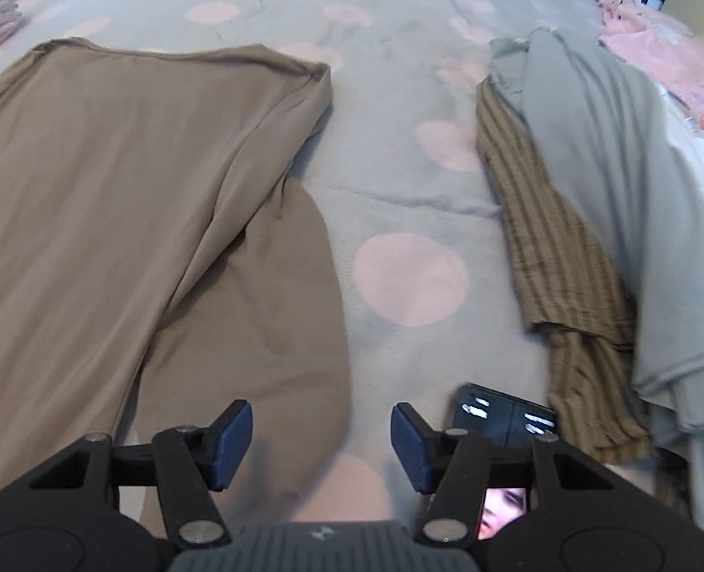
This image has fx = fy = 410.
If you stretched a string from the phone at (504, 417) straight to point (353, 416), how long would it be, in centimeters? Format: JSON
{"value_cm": 8.4}
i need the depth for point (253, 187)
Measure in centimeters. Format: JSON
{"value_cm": 26.6}
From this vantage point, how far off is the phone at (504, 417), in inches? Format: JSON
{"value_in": 8.3}
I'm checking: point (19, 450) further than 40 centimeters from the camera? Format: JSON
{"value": false}
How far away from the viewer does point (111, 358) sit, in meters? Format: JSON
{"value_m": 0.204}
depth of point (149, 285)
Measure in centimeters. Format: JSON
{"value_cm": 22.9}
